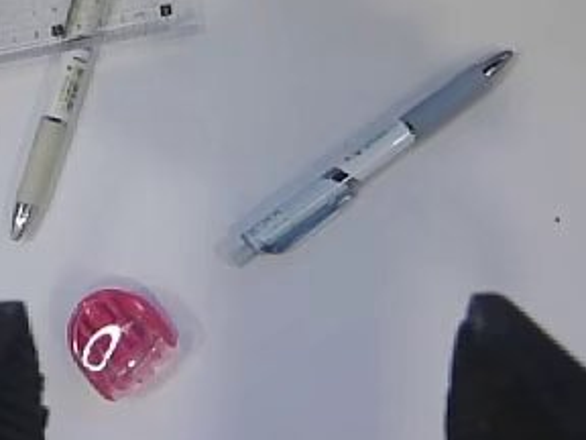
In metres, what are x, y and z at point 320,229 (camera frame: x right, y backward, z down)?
(0.012, -0.424, 0.004)

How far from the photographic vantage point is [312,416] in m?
0.413

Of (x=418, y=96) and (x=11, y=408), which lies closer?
(x=11, y=408)

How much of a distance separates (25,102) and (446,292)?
0.203 m

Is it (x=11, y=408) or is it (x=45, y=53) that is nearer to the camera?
(x=11, y=408)

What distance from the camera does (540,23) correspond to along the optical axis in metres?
0.430

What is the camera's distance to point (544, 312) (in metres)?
0.412

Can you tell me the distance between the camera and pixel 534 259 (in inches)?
16.33

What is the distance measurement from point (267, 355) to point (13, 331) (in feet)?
1.031

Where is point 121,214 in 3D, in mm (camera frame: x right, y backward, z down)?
(-75, -433, -2)

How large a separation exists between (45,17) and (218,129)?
3.81 inches

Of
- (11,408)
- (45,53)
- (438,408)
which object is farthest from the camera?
(45,53)

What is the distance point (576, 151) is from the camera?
0.420 metres

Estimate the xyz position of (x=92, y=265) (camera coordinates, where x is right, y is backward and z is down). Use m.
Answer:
(-0.086, -0.431, 0.020)

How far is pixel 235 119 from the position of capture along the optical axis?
0.435m

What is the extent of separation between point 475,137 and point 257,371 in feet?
0.438

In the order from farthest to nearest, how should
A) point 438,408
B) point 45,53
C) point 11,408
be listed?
point 45,53, point 438,408, point 11,408

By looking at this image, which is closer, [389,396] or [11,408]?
[11,408]

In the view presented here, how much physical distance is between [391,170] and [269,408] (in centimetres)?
11.0

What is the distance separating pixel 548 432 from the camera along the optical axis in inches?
3.58

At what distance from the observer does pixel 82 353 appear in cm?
40.7

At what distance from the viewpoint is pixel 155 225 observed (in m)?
0.431

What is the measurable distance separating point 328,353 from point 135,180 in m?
0.111
